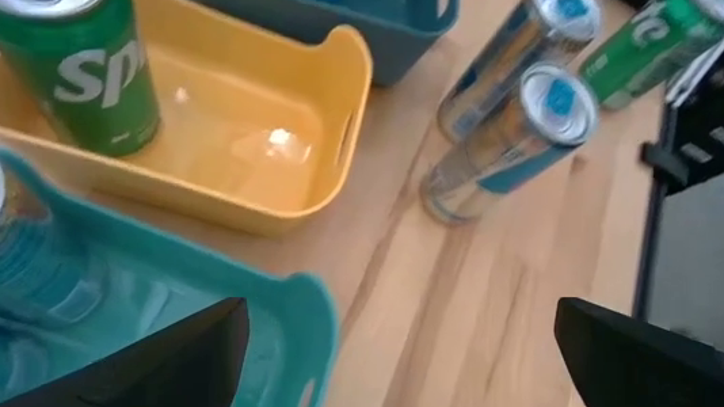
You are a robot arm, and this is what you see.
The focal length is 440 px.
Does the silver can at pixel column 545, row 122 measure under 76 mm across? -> Yes.
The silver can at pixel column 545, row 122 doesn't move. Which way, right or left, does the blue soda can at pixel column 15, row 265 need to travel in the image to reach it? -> Right.
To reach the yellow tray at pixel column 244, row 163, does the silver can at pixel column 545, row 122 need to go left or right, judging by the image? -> Left.
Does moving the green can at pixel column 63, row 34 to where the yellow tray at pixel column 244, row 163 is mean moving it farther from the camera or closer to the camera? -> Farther.
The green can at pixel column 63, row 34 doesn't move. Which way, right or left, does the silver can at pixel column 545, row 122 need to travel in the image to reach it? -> Left.
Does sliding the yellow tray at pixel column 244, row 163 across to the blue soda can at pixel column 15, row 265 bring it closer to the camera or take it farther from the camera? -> Closer.
